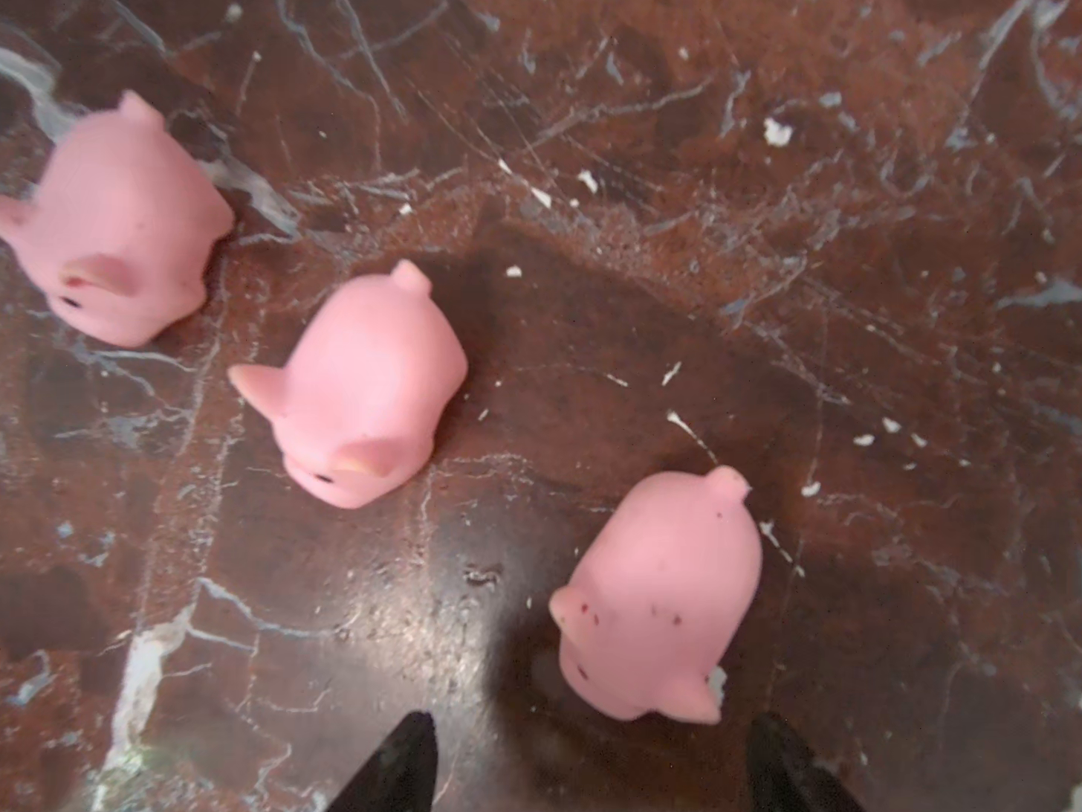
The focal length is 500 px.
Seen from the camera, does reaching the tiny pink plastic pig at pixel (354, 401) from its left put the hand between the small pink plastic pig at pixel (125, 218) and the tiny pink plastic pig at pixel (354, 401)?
yes
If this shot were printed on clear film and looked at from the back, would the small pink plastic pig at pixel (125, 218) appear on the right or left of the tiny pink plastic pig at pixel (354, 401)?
right
